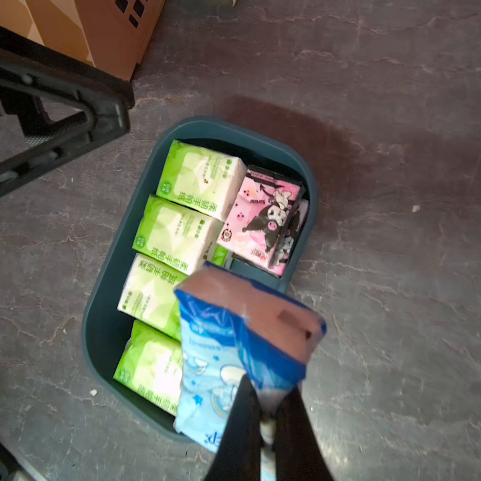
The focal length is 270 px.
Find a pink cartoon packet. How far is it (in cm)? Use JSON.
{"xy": [269, 194], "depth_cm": 22.3}
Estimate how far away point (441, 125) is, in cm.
25.4
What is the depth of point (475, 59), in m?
0.25
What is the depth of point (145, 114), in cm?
34.3
